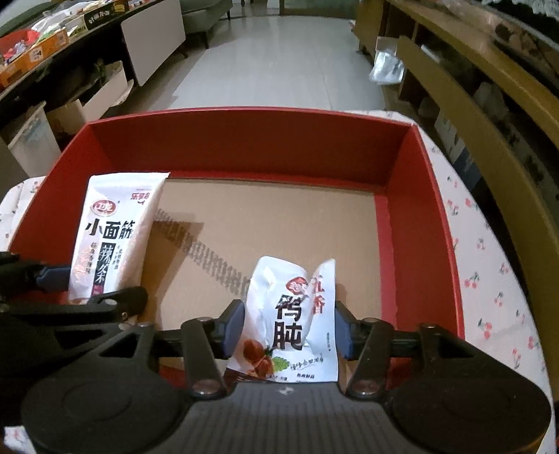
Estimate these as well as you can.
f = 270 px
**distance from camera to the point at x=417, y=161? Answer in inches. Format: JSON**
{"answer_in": 6.3}

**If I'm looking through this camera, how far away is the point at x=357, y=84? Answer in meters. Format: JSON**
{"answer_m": 0.944}

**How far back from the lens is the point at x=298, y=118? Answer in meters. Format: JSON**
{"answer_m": 0.184}

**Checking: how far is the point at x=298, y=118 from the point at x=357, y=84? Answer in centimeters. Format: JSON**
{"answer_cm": 95.3}

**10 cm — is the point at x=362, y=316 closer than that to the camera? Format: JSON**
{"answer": false}

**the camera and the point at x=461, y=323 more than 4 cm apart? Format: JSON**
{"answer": true}

